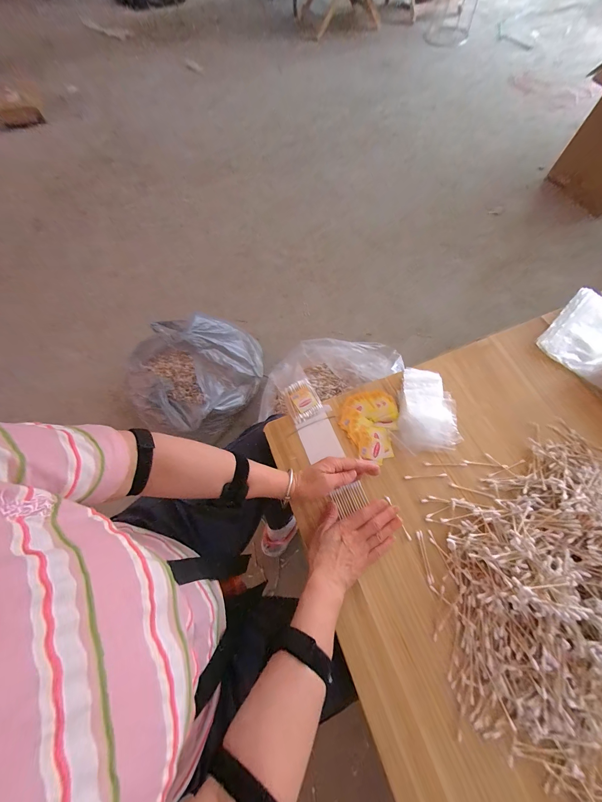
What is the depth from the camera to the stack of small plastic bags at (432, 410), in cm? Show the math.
Edges: (428, 370), (428, 451)
True size across the view ≈ 14.1 cm
Size in pixels = 451 - 370 = 81 px
Focal length ≈ 280 px
Distance from the camera = focal length · true size / size in pixels = 280 · 14.1 / 81 = 48.7 cm
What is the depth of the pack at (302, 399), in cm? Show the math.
Edges: (291, 383), (312, 419)
True size across the view ≈ 7.6 cm
Size in pixels = √((312 - 291)² + (419 - 383)²) = 42 px
Distance from the camera = focal length · true size / size in pixels = 280 · 7.6 / 42 = 50.7 cm
